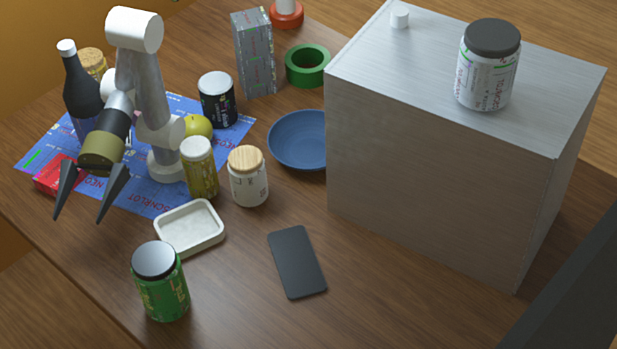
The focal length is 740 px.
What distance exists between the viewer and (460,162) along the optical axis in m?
1.158

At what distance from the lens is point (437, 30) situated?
1.252 m

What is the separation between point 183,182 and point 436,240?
53.1cm

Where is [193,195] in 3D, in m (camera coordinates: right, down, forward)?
(-0.227, 0.043, 1.474)

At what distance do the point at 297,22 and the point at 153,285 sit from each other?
2.850ft

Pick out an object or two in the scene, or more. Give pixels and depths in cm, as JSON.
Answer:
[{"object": "jar", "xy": [487, 64], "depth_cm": 104.4}]

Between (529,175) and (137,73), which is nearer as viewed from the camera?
(529,175)

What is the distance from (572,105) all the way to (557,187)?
165 millimetres

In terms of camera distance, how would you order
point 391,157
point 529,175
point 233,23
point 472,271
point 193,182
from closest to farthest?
point 529,175
point 391,157
point 472,271
point 193,182
point 233,23

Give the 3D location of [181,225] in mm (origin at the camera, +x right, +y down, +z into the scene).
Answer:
(-246, 98, 1441)

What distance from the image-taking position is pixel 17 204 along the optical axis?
4.908 feet

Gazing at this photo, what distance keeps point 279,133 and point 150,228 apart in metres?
0.337

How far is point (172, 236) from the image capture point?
4.668ft

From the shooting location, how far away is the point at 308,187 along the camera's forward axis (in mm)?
1499

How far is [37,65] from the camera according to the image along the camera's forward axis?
1.898m

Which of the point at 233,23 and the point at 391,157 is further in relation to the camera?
the point at 233,23

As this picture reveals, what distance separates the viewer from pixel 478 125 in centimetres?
109.9

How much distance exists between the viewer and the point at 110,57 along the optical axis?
1.797 m
